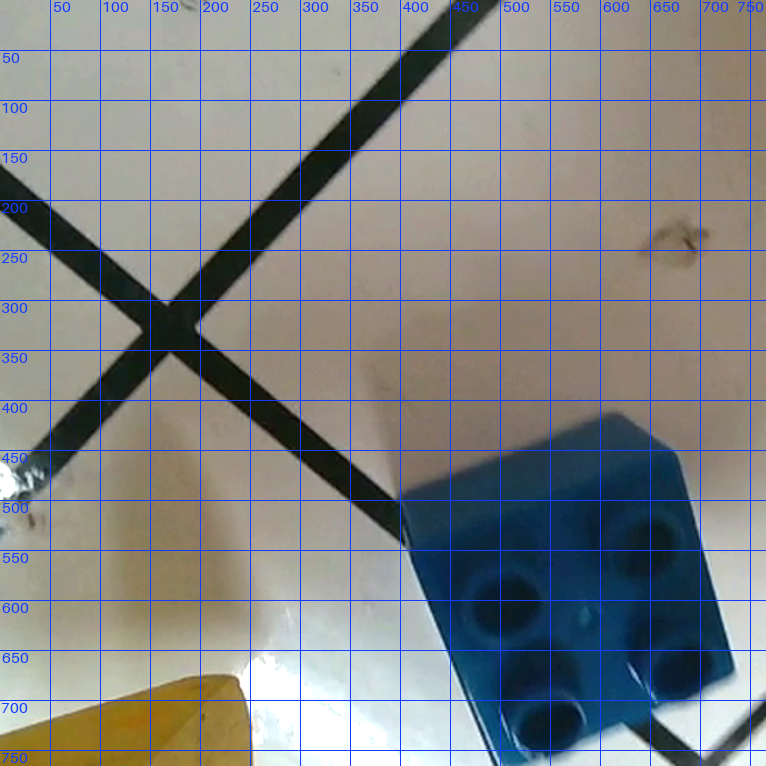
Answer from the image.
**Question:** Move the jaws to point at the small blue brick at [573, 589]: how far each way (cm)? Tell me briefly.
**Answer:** About 0.6 centimetres to the right and 1.3 centimetres up.

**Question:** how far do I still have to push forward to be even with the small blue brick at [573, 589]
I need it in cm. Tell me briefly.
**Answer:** Approximately 0.6 centimetres.

